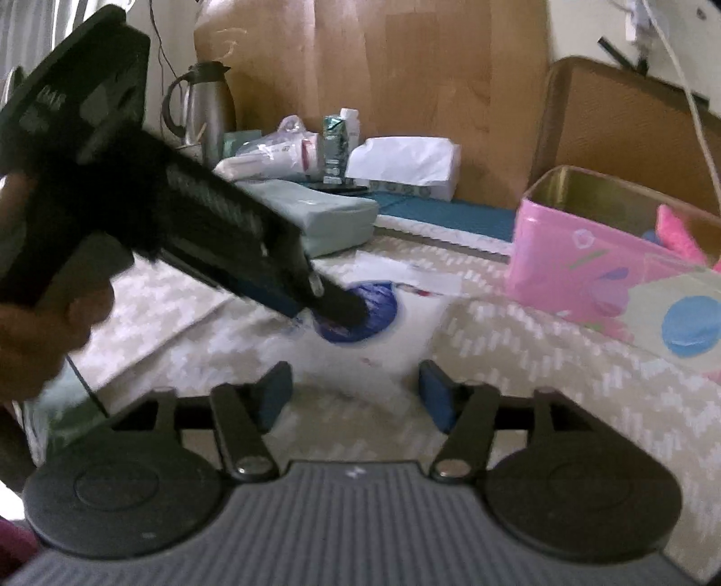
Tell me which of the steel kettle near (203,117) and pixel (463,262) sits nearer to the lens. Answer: pixel (463,262)
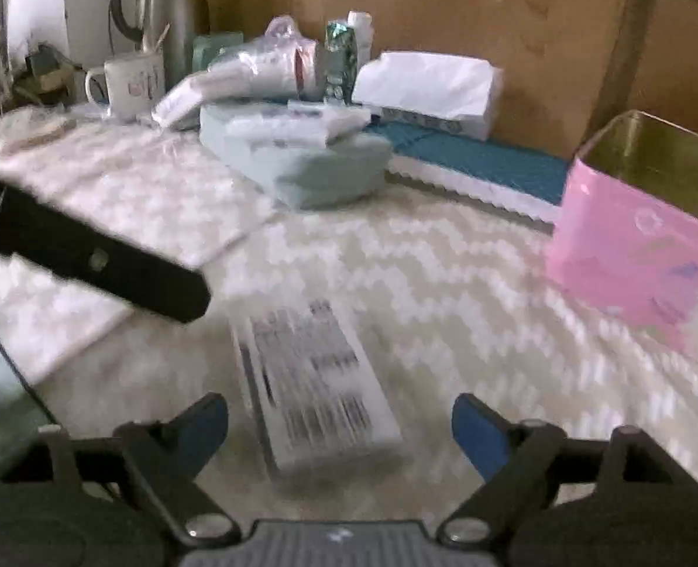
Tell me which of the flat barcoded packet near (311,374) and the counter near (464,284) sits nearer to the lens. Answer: the flat barcoded packet
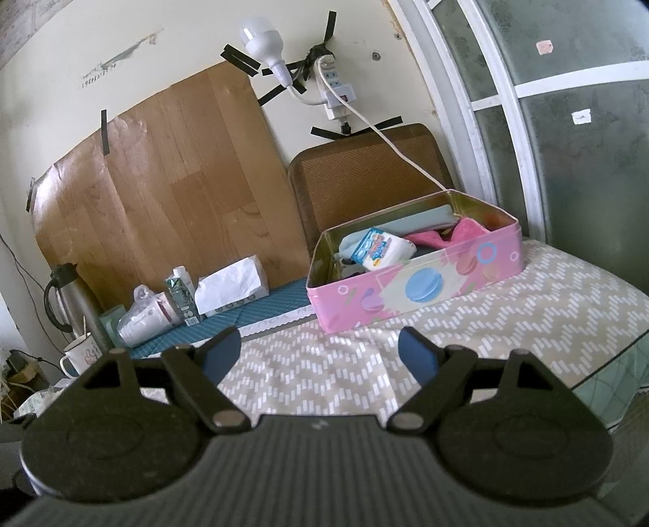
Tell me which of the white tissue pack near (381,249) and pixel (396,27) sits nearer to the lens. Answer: the white tissue pack near (381,249)
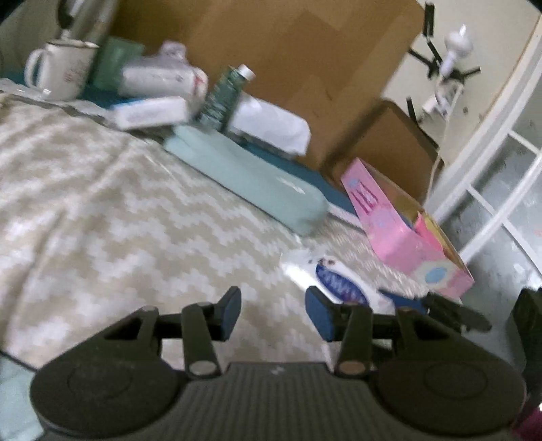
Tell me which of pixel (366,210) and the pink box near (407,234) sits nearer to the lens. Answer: the pink box near (407,234)
